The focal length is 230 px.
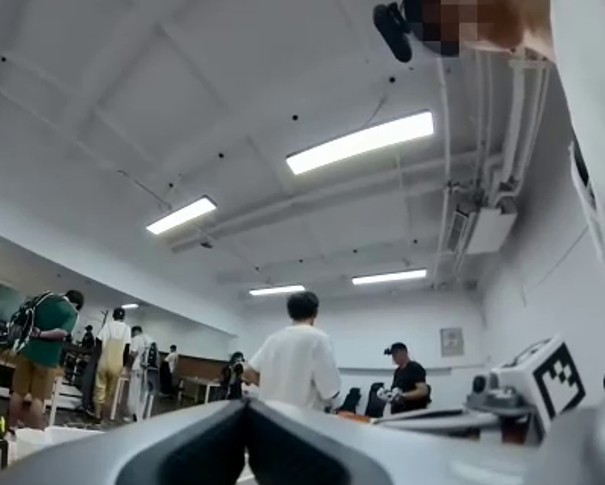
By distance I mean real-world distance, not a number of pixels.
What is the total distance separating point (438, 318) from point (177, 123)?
17.558 feet

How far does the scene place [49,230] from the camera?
2035 millimetres

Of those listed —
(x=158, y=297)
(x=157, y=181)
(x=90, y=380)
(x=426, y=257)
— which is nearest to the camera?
(x=90, y=380)

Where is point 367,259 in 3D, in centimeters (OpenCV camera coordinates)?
(117.8, 28.5, 428.3)

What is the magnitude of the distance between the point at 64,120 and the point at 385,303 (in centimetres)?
622.6

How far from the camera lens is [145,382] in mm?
2338

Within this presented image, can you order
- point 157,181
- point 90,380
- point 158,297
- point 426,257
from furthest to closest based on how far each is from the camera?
point 426,257, point 158,297, point 157,181, point 90,380

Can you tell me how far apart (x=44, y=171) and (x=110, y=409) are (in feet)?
12.284

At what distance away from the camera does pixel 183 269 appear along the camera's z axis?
13.671 ft

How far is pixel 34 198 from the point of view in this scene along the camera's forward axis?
6.187 ft

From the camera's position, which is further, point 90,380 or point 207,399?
point 207,399

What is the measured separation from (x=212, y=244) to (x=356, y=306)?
334.9 centimetres

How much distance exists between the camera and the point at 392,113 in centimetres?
236.1

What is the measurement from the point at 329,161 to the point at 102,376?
3501mm

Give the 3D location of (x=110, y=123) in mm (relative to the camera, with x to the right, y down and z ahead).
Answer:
(-2157, -1572, 2057)

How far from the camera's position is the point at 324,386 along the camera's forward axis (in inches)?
41.04

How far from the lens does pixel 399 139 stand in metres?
1.731

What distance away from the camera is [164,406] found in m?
3.289

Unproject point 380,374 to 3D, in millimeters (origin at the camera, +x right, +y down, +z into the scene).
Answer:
(1678, 2523, 4160)

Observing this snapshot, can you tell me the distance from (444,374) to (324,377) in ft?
13.522

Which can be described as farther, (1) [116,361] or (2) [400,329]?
(2) [400,329]

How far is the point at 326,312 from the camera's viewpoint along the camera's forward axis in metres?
5.062

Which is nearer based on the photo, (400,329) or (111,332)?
(111,332)
